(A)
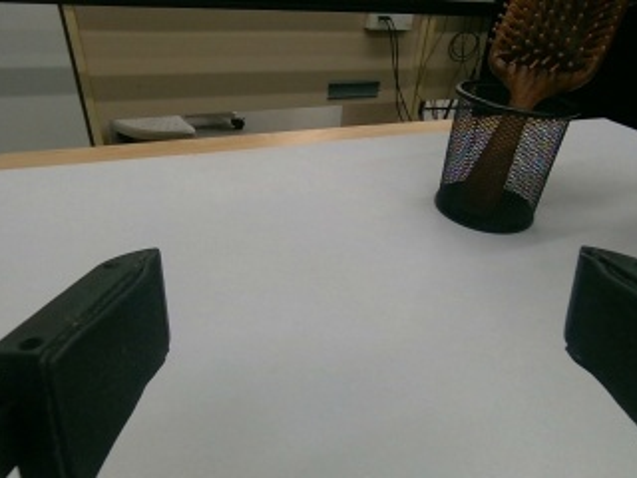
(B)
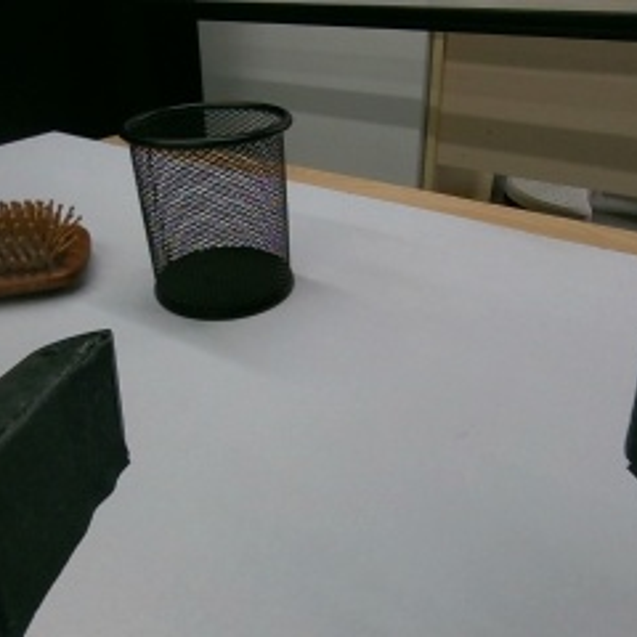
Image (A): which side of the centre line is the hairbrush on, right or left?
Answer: Right
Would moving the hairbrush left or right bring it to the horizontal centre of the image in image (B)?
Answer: Right
